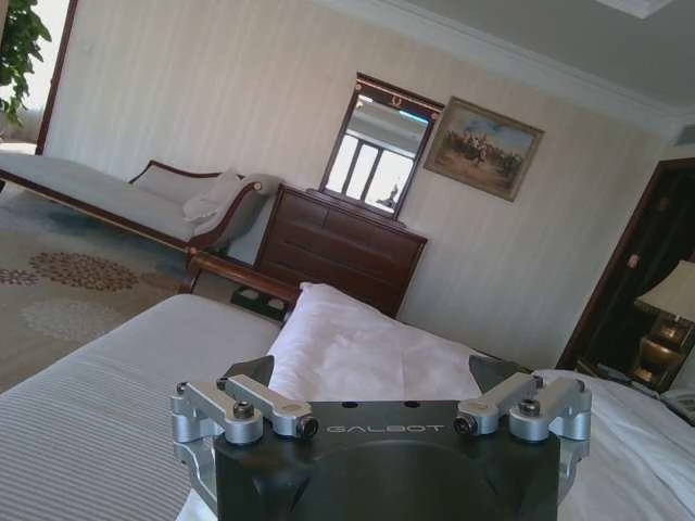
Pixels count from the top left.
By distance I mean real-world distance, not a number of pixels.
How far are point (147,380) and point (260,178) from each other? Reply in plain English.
The real-world distance between point (147,380) and point (260,178) is approximately 2.06 meters.
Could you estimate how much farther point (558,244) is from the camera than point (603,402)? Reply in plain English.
The depth gap between point (603,402) and the farther point (558,244) is 2.05 meters.
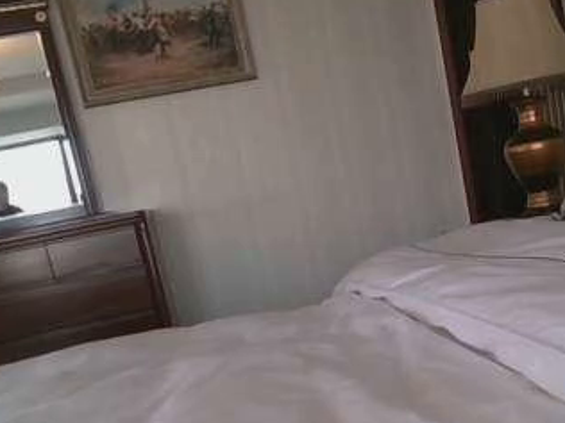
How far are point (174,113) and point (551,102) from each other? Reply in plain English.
The real-world distance between point (174,113) and point (551,102) is approximately 1.78 meters.
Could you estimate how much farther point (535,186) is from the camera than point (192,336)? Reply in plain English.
The depth gap between point (192,336) and the farther point (535,186) is 0.96 meters.
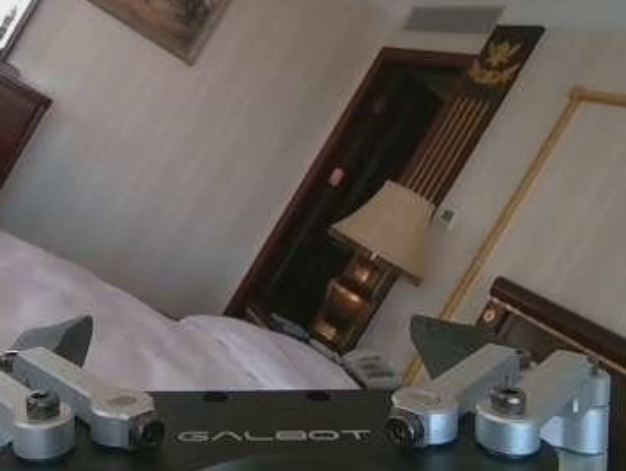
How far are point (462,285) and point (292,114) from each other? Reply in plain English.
The real-world distance between point (462,285) and point (292,114) is approximately 1.63 meters.
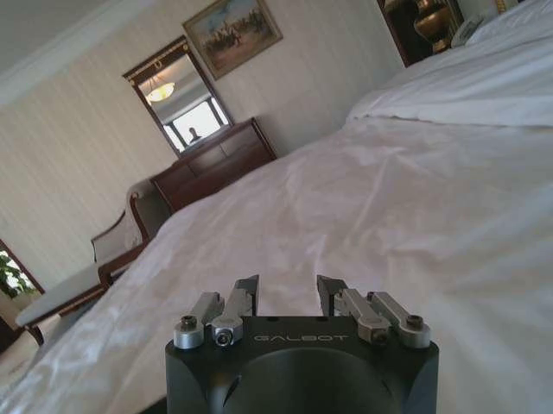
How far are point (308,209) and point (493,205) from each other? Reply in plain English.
The real-world distance between point (308,209) and point (493,205) is approximately 0.38 meters.
